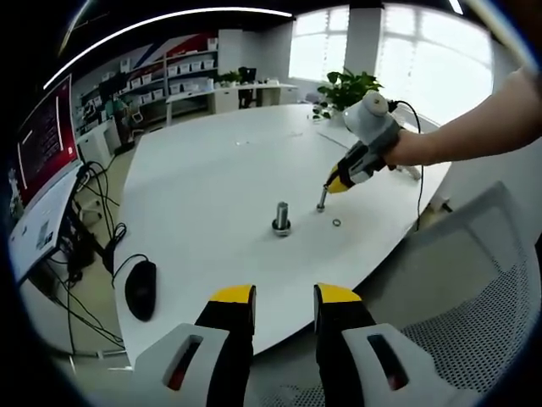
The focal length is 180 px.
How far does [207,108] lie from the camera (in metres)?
4.205

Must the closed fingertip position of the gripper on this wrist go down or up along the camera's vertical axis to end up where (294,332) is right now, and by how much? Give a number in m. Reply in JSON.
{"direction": "down", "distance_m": 0.129}

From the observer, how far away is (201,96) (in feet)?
13.250

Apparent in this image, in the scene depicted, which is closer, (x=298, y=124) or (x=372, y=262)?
(x=372, y=262)

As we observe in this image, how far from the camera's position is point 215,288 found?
252 mm

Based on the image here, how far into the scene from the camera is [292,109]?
1.137m

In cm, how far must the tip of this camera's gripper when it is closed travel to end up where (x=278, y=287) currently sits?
15.9

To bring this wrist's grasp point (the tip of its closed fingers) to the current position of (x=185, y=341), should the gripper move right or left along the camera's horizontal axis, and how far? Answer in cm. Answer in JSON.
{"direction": "left", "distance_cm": 3.6}

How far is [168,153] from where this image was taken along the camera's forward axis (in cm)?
58.5

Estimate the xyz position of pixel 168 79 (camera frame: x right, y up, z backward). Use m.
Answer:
(-3.217, 3.587, -3.315)

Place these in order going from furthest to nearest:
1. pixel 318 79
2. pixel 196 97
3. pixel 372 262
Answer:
pixel 196 97
pixel 318 79
pixel 372 262

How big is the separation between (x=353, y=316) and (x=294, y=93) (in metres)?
3.780

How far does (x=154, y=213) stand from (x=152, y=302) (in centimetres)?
23.0

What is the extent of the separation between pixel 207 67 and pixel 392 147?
18.700 ft

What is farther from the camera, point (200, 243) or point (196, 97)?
point (196, 97)

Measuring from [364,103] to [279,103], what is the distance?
11.345 feet

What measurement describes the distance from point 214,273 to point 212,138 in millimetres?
604

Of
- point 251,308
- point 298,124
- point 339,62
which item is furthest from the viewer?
point 339,62

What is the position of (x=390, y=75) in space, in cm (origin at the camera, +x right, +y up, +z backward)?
(177.5, 215.2, -193.2)

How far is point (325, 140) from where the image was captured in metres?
0.720

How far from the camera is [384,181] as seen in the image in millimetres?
515

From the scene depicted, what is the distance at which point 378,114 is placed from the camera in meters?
0.191

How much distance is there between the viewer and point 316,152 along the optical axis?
617 mm

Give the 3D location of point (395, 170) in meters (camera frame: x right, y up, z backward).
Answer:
(0.443, 0.143, -0.590)

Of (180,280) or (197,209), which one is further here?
(197,209)

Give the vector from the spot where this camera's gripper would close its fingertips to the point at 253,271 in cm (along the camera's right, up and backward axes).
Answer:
(-4.5, -5.7, -15.7)

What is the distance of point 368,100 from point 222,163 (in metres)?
0.456
